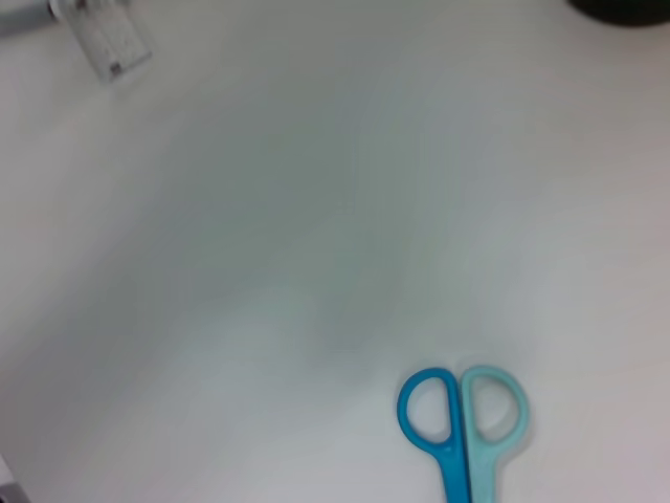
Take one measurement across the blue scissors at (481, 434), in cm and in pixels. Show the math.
Physical span ~ 4.8 cm
Opposite edges: (404, 434), (525, 434)
Span in the image = 525 - 404 = 121 px
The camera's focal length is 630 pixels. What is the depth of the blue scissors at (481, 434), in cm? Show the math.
Distance from the camera = focal length * physical span / span in the image = 630 * 4.8 / 121 = 25.0 cm
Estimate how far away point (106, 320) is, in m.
0.305
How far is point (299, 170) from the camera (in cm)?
30.5
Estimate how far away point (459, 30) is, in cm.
30.6
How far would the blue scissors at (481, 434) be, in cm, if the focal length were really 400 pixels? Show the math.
Distance from the camera = focal length * physical span / span in the image = 400 * 4.8 / 121 = 15.9 cm
